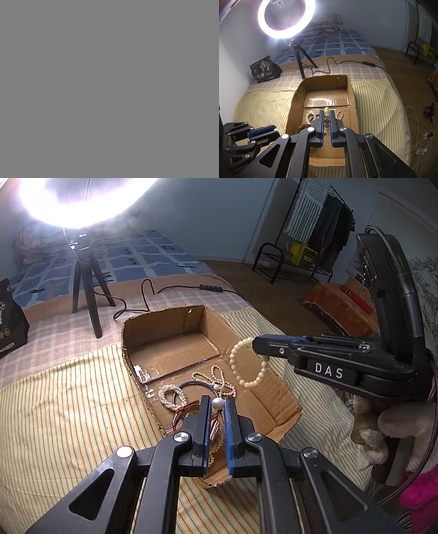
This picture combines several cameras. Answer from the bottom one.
(1) Say the depth of pixel (235, 199). Answer in mm. Just the number.
Solution: 1292
(2) Estimate how far from the lens pixel (214, 289) is. Answer in mm. Just the number.
Solution: 525
(3) Tell me the distance from the viewpoint to pixel (181, 401). Answer in mm. Just the number.
Solution: 253
(4) Pick the farther one: pixel (218, 392) or pixel (188, 455).
Solution: pixel (218, 392)
(5) Say which is more distant from the camera: pixel (327, 317) or pixel (256, 318).
Solution: pixel (327, 317)
